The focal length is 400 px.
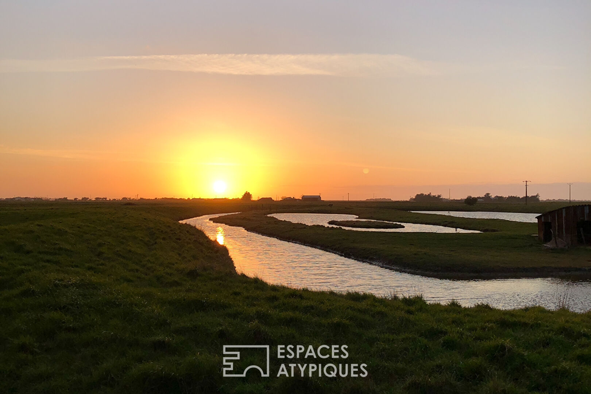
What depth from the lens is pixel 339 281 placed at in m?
31.9

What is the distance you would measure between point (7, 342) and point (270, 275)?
890 inches

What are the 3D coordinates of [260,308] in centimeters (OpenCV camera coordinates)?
(-146, 468, 1680)

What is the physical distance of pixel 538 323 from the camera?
52.1 feet

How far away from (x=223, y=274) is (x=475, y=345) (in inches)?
627

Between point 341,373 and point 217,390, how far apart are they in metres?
3.74

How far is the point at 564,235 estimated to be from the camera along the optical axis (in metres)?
45.6

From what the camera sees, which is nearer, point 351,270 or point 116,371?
point 116,371

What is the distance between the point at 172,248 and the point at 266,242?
26.0 meters

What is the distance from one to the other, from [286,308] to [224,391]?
625 cm

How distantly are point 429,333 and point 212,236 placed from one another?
55.1 metres

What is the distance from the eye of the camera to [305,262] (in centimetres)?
4234

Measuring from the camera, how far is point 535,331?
15.1 metres

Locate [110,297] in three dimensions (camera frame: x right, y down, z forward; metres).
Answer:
(-7.62, 4.14, 16.56)

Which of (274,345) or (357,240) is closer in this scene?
(274,345)

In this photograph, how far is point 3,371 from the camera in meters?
12.0

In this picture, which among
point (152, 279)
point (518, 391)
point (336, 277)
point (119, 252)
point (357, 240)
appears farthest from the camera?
point (357, 240)

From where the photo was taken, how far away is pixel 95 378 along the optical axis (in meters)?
11.7

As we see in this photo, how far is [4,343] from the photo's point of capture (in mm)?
13297

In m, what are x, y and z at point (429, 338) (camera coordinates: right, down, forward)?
(4.93, 5.19, 14.72)

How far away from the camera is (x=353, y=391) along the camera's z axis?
37.0 ft

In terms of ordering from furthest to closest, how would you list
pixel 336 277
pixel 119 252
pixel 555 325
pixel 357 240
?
pixel 357 240 > pixel 336 277 > pixel 119 252 > pixel 555 325

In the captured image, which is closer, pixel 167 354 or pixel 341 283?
pixel 167 354
